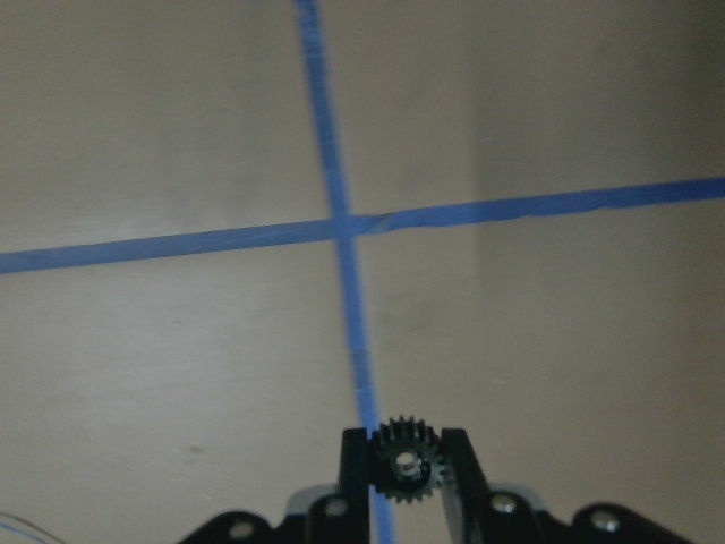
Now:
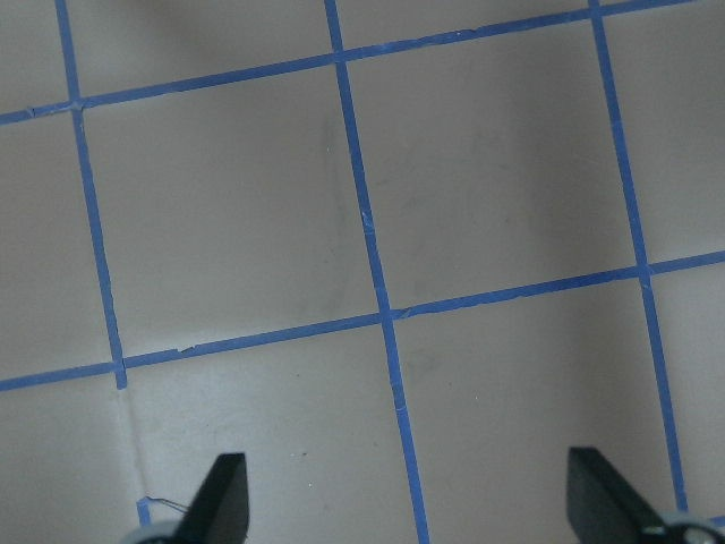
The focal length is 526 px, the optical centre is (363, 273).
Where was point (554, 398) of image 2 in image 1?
[630, 387]
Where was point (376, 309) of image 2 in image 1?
[327, 212]
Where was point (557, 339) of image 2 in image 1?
[658, 289]
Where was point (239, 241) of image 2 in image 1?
[49, 52]
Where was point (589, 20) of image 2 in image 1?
out of view
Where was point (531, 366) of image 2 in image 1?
[601, 333]
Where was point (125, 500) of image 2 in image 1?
out of view
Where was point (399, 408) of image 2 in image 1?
[358, 386]
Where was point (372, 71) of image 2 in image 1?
out of view
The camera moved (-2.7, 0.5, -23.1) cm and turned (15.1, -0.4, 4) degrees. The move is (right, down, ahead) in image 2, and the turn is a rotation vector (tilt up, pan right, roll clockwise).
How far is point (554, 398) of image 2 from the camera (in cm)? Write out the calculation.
Match in image 1: (630, 387)
Lens distortion: small
With the camera's turn undone = (630, 387) rotated by (-15.1, 0.4, -4) degrees = (673, 523)
Parallax in y = 523 - 398 = 125 px
Pixels from centre = 523 - 273 = 250 px
Depth = (focal length * move down - pixels from centre * move ahead) / parallax = (526 * 0.5 - 250 * (-23.1)) / 125 = (263 - (-5775)) / 125 = 6038 / 125 = 48.3 cm
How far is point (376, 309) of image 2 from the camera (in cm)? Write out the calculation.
Match in image 1: (327, 212)
Lens distortion: small
With the camera's turn undone = (327, 212) rotated by (-15.1, 0.4, -4) degrees = (331, 354)
Parallax in x = 331 - 376 = -45 px
Pixels from centre = 331 - 363 = -32 px
Depth = (focal length * move right - pixels from centre * move ahead) / parallax = (526 * (-2.7) - (-32) * (-23.1)) / (-45) = (-1420.2 - 739.2) / (-45) = -2159.4 / (-45) = 48.0 cm
